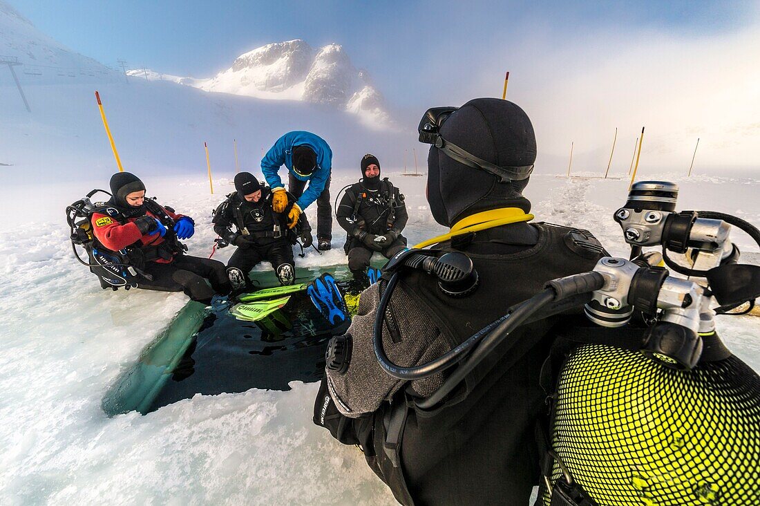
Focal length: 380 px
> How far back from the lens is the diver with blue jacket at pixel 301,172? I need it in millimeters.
3310
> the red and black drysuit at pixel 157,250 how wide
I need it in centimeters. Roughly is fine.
58
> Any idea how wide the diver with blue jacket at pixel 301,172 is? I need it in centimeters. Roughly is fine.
57
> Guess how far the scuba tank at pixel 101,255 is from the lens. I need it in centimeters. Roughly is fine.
243
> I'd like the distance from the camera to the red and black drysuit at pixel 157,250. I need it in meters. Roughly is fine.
2.65
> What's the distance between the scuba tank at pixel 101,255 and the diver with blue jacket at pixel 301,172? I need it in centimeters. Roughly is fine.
159
